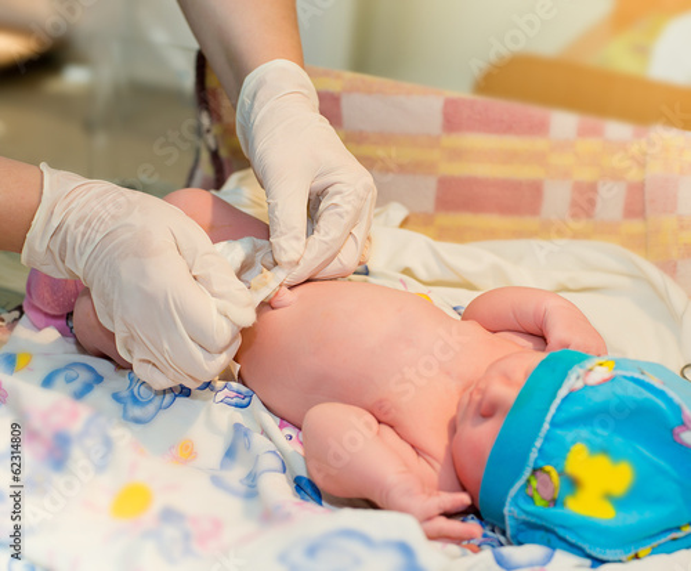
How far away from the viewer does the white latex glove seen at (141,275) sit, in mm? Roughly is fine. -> 675
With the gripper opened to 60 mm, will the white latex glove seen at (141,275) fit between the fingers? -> No.
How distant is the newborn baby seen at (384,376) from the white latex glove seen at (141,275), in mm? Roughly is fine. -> 172
